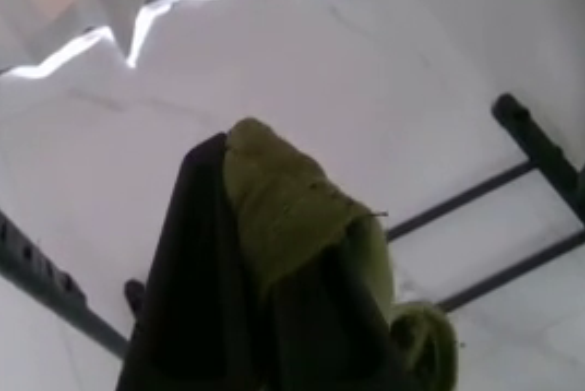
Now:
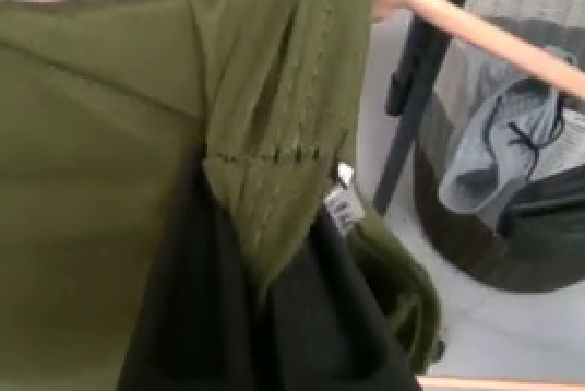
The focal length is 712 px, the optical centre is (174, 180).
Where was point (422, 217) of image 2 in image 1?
out of view
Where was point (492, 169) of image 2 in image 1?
out of view
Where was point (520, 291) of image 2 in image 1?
out of view
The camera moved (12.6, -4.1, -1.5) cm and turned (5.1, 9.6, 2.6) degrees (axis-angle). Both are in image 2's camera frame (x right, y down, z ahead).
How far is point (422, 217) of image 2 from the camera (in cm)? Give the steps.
Match in image 1: out of view, so can't triangulate
Depth ≈ 122.7 cm
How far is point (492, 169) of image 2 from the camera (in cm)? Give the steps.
Match in image 1: out of view, so can't triangulate
Depth ≈ 85.3 cm
